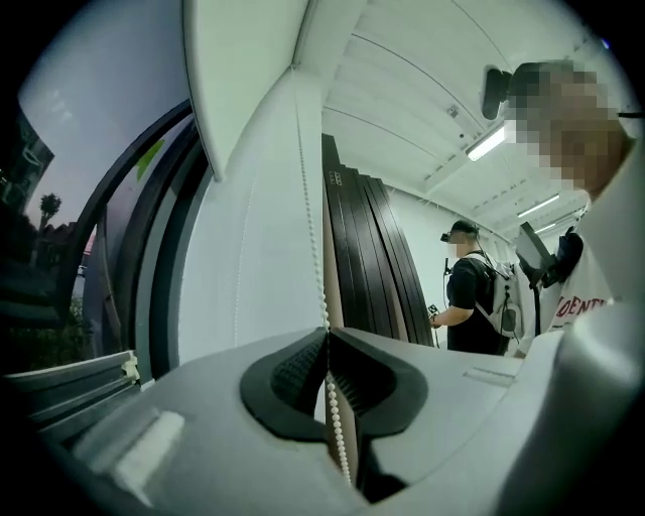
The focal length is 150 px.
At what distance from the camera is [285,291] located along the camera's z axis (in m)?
0.245

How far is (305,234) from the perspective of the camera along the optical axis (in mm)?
284

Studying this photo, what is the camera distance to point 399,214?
6.270 ft

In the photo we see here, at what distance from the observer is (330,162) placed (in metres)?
0.429

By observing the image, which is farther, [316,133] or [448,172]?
[448,172]

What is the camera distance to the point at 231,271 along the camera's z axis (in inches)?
8.97

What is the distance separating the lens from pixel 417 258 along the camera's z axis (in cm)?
177.0

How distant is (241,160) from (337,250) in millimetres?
306

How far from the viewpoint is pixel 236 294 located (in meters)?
0.221

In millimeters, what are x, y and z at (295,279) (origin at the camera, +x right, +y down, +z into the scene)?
(-47, 41, 256)

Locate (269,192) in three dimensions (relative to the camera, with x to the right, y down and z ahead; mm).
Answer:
(-109, -128, 287)

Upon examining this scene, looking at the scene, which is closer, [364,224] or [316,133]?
[316,133]

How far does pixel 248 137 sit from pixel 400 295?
676 mm

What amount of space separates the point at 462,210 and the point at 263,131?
3.799 metres

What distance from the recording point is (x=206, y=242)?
0.226 metres

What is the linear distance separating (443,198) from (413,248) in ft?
4.786

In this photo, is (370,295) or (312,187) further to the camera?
(370,295)
